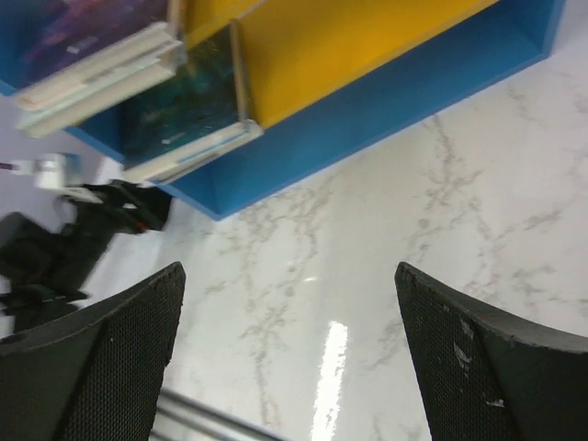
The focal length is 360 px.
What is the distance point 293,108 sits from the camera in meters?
0.410

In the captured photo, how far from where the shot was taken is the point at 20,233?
0.394m

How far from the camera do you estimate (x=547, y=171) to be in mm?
403

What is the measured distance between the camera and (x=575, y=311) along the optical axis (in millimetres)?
350

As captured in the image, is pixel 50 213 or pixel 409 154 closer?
pixel 409 154

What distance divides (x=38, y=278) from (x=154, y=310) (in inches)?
15.10

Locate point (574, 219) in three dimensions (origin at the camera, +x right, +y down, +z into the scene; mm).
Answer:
(300, -2, 377)

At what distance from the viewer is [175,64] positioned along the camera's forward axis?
259 mm

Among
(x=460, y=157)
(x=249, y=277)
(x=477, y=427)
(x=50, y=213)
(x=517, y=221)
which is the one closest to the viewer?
(x=477, y=427)

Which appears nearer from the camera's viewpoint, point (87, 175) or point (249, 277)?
point (249, 277)

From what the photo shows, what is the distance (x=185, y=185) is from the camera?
1.651ft

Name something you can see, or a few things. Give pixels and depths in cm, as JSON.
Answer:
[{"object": "teal book", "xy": [179, 114], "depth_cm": 37.5}, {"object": "purple book", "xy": [84, 38], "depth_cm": 25.5}]

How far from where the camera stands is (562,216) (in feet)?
1.253

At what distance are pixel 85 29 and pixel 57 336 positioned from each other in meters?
0.263

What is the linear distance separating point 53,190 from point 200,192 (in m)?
0.188

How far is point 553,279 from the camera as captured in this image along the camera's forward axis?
366 mm

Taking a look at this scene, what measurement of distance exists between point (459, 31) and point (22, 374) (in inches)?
23.64

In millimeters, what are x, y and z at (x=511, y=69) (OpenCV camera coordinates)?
(279, -194, 452)
